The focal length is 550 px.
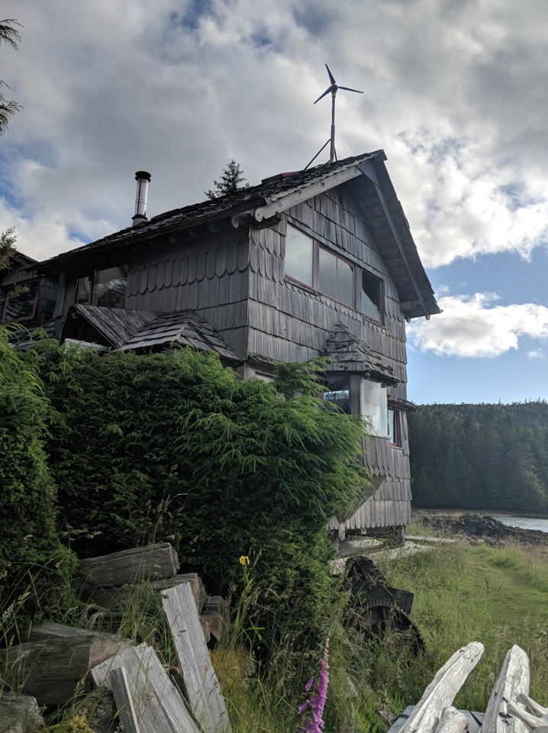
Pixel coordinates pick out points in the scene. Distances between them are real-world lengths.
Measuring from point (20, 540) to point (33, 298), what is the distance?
12.3 meters

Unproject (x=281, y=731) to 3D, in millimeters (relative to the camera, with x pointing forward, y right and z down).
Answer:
(3525, 46, 2331)

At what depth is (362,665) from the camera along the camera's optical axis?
484cm

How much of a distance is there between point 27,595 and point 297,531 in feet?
7.12

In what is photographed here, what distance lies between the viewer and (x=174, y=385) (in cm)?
495

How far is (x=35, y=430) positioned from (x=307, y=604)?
241 cm

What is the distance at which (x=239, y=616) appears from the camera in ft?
12.6

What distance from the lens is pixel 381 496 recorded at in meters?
12.7

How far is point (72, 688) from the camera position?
2.85 meters

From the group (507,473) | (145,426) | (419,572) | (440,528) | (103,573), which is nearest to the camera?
(103,573)

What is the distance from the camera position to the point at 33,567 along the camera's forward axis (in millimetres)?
3514

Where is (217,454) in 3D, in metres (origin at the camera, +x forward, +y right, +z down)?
(4.68, -0.48, 0.75)

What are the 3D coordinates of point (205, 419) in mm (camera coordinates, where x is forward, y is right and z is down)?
(4613, -572, 444)

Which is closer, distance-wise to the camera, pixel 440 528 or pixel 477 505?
pixel 440 528

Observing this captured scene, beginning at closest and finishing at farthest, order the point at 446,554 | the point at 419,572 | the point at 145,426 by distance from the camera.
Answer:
the point at 145,426 → the point at 419,572 → the point at 446,554

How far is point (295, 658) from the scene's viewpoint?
13.4 ft

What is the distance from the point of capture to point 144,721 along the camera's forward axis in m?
2.78

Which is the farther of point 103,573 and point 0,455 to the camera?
point 103,573

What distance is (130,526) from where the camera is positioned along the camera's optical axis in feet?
14.4

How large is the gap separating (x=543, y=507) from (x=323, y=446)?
4594cm

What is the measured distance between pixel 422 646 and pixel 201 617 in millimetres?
2844

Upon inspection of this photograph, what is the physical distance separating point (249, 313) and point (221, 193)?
2030 cm

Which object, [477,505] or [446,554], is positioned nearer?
[446,554]
